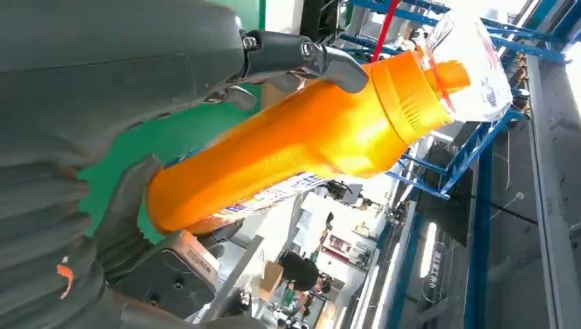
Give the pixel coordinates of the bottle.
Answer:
(302,144)

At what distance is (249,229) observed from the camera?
1320 millimetres
